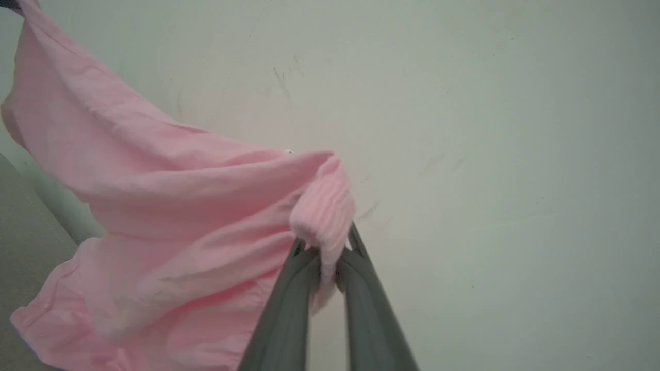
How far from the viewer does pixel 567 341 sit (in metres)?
0.20

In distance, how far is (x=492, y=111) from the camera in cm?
19.0

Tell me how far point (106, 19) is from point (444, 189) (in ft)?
1.48

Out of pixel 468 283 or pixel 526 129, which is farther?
pixel 468 283

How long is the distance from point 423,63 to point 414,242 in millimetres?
152

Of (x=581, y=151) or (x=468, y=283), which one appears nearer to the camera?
(x=581, y=151)

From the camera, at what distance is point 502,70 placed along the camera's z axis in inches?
7.17

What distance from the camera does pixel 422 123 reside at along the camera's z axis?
0.21 meters

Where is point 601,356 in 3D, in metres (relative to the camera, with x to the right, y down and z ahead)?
(0.226, 0.142, 0.193)

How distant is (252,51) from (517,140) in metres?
0.25

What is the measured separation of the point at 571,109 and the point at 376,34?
153mm

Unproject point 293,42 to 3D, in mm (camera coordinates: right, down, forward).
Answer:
(-32, -132, 233)

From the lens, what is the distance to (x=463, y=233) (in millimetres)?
214

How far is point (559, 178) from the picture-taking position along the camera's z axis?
18.2 centimetres

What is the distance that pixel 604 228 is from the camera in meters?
0.18

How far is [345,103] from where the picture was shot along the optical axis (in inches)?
8.97

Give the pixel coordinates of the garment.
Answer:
(170, 205)

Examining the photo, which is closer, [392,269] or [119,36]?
[392,269]
